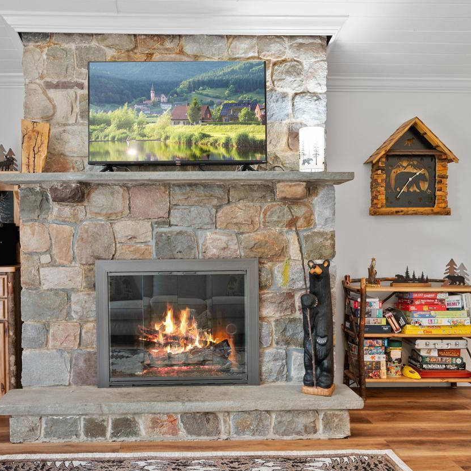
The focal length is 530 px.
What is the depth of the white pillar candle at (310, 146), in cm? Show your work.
Edges: (311, 126), (312, 172)
Physical size ≈ 26.1 cm
Apparent size = √((312 - 311)² + (172 - 126)²) = 46 px
Depth = focal length · physical size / apparent size = 530 · 26.1 / 46 = 300.7 cm
